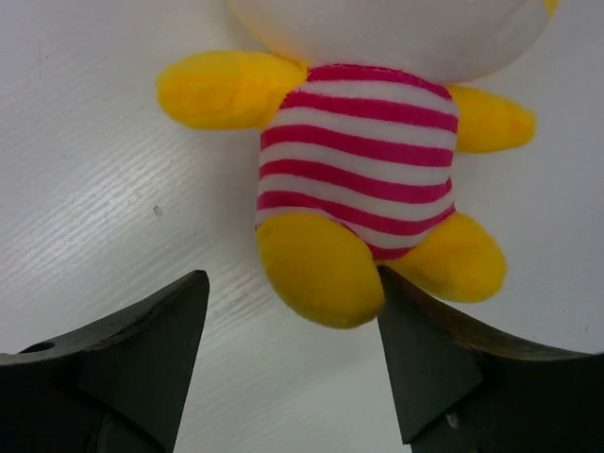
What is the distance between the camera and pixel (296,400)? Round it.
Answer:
22 cm.
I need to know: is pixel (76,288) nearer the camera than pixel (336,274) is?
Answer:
No.
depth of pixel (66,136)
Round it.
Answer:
17 cm.
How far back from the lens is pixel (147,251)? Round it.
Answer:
19 cm.
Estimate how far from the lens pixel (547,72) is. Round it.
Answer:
19 cm.
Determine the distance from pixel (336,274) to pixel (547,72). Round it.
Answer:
17 cm.
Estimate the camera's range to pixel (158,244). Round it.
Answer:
19 cm.
